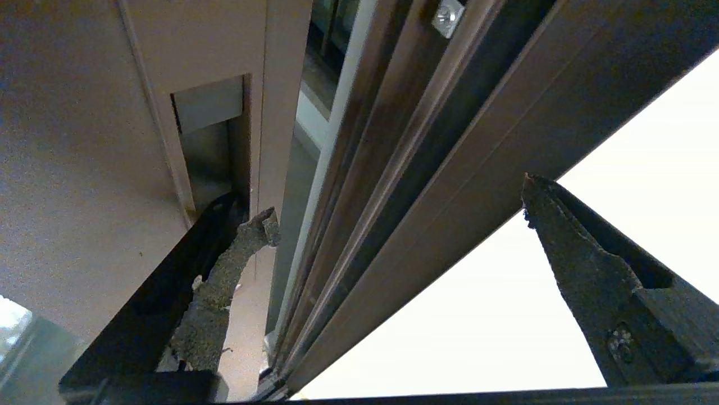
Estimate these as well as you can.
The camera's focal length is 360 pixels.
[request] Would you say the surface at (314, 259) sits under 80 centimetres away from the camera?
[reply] yes
